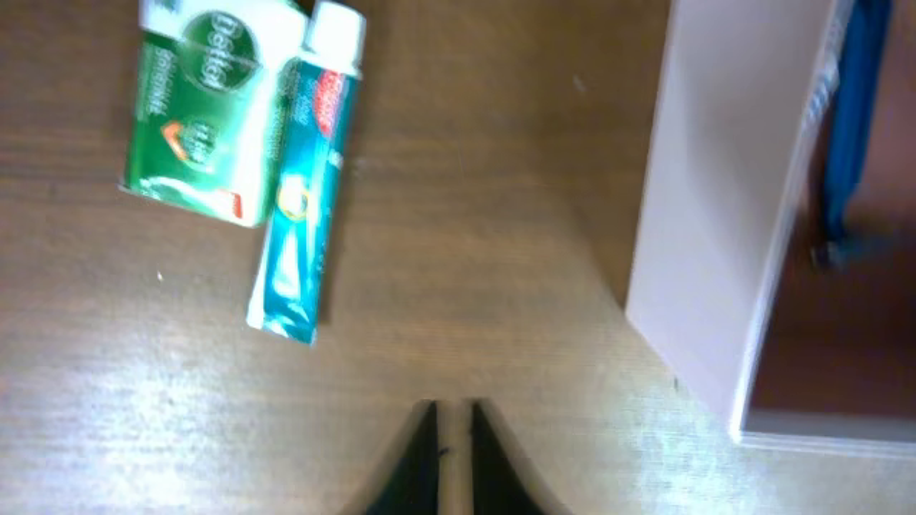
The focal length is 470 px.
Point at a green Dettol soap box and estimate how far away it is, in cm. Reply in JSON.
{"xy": [221, 43], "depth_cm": 16.7}
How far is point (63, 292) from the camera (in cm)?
22.7
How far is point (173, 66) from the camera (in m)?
0.168
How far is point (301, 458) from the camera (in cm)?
25.1
